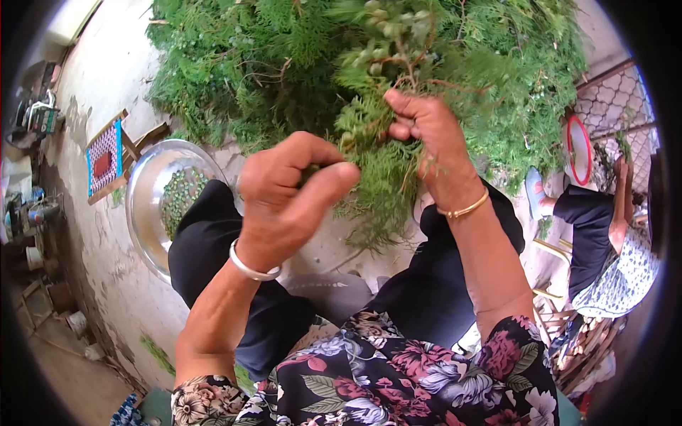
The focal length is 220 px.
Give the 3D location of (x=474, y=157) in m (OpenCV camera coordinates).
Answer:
(0.518, -0.169, 0.655)

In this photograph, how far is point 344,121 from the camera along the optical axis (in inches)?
8.97

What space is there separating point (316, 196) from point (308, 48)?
1.195ft

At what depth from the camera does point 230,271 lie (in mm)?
178

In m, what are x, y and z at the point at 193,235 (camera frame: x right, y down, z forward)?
(-0.184, 0.042, 0.247)

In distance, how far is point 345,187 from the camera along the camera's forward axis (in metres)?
0.15

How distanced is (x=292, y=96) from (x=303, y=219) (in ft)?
1.59

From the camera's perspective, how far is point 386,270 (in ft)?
2.28

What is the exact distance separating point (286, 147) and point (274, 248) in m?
0.07

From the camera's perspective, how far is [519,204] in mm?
672

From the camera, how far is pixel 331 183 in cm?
14.7

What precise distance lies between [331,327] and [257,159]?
31.1 centimetres

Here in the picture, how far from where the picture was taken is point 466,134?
599 millimetres

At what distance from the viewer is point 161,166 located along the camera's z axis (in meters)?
0.58

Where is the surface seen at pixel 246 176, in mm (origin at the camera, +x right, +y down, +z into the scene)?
(-56, -19, 135)

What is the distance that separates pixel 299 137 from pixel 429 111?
124 millimetres

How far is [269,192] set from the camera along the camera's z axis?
0.14 meters
